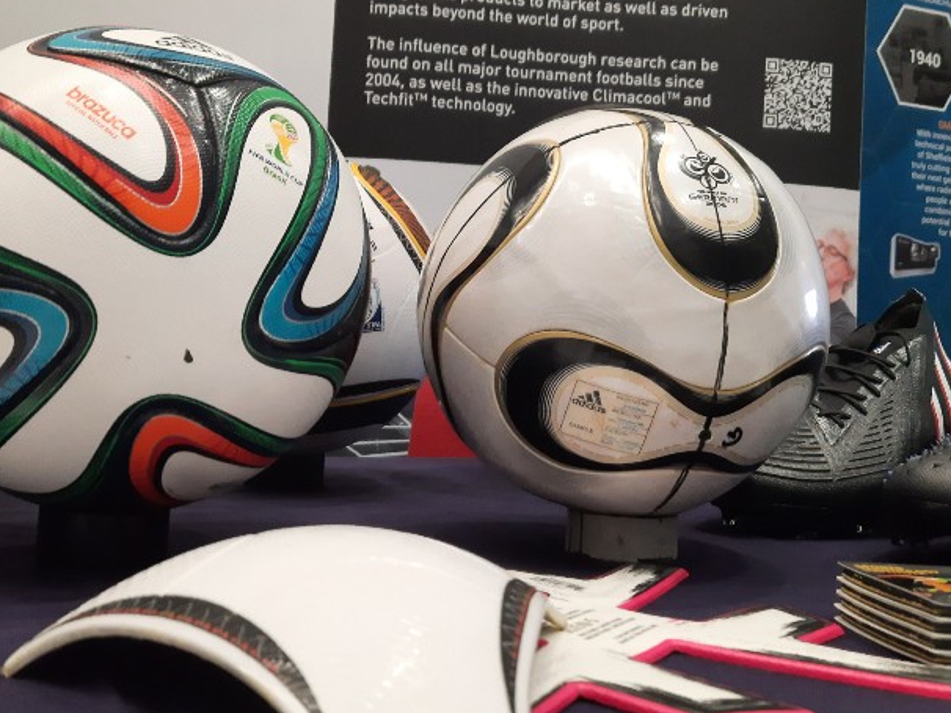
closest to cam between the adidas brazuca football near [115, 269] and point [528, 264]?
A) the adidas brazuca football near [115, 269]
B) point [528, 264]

A) the adidas brazuca football near [115, 269]

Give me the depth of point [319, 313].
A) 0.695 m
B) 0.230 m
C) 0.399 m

A) 0.695 m

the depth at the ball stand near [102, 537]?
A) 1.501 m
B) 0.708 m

B) 0.708 m

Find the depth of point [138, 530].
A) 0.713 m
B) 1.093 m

A) 0.713 m

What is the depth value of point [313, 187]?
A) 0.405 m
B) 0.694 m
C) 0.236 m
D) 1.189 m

B) 0.694 m

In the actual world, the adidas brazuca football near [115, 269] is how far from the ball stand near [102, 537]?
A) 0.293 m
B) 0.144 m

B) 0.144 m

